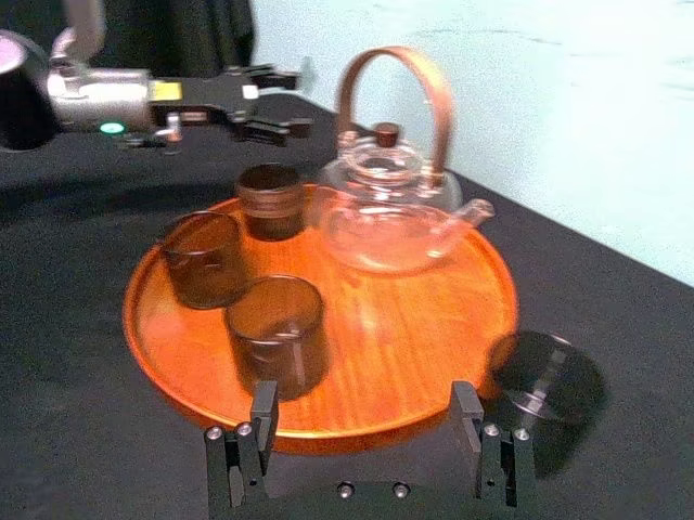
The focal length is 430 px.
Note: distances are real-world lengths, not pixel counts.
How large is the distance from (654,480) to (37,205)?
2.133 feet

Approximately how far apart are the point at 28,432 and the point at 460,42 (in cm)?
57.6

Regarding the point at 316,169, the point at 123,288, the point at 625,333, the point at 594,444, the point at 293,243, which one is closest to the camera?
the point at 594,444

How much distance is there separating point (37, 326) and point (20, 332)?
0.012 m

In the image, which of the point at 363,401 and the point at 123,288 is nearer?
the point at 363,401

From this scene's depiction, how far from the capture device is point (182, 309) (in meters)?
0.360

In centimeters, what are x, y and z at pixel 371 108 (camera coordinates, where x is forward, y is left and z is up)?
(72.9, -3.8, 27.0)

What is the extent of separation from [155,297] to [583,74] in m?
0.458

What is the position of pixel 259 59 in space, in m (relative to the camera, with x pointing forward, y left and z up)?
(1.029, 0.217, 0.504)

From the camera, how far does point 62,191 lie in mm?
546

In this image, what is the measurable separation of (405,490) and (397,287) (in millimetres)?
267

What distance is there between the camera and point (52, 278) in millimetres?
399

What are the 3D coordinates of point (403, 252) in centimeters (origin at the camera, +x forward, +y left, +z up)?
(37.4, -4.8, 1.2)

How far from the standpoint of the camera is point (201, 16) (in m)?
0.937

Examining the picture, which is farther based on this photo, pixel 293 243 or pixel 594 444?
pixel 293 243

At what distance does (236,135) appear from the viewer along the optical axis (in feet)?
1.362

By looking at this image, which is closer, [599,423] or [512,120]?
[599,423]

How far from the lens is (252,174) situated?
453 mm

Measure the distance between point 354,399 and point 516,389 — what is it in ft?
0.374

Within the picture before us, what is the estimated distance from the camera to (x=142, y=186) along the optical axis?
55.5cm

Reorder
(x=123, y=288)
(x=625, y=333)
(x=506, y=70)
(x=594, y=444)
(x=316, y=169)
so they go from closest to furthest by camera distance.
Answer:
(x=594, y=444)
(x=625, y=333)
(x=123, y=288)
(x=506, y=70)
(x=316, y=169)

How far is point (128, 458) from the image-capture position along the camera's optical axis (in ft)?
0.839

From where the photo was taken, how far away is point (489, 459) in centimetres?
14.4
